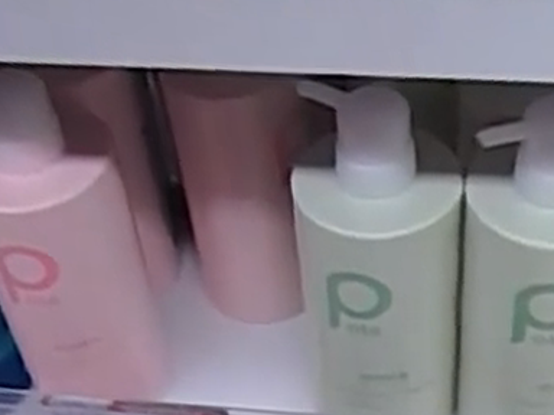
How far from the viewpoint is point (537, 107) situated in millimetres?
458

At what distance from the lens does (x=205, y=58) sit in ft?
1.219

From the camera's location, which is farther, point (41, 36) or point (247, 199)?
point (247, 199)

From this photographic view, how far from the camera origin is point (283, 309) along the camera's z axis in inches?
25.73

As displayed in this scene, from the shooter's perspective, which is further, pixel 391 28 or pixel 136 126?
pixel 136 126

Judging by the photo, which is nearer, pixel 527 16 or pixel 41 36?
pixel 527 16

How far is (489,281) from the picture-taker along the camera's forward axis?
1.607 feet

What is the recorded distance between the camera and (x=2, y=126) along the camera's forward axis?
0.512 meters

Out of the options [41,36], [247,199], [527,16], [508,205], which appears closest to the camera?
[527,16]

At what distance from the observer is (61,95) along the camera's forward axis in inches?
21.69

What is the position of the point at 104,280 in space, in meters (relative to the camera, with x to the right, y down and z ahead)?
(-0.088, 0.037, 0.561)

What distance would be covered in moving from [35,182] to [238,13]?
187 millimetres

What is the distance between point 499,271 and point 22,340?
26.6 centimetres

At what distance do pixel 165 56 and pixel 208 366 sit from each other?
0.325 meters

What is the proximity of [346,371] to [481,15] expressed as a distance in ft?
0.800

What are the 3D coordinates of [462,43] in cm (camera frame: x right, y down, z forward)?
(6.0, -5.3, 34.8)

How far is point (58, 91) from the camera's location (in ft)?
1.803

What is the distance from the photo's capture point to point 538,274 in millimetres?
470

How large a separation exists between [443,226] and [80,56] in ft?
0.608

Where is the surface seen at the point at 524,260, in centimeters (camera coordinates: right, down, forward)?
(10.8, 2.3, 46.8)

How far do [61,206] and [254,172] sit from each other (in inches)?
4.59

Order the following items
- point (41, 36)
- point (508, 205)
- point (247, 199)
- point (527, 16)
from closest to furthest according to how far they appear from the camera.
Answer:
point (527, 16) < point (41, 36) < point (508, 205) < point (247, 199)

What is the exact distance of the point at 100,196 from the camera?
0.527m
